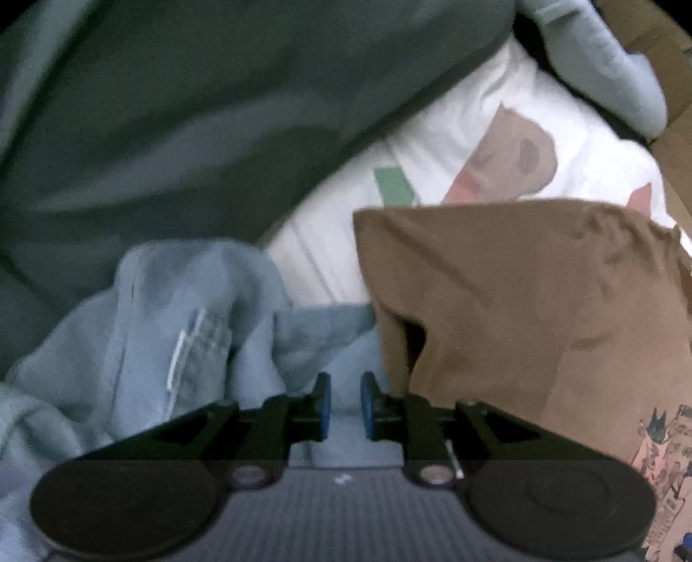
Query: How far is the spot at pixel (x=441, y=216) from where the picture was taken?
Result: About 24.3cm.
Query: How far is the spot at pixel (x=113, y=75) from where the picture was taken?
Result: About 9.8cm.
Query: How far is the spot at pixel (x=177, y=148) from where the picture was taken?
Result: About 15.0cm.
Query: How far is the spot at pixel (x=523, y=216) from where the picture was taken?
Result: About 23.1cm.
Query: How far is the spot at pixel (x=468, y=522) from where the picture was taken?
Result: About 4.1cm.
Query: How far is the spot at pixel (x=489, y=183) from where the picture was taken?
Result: About 24.7cm.
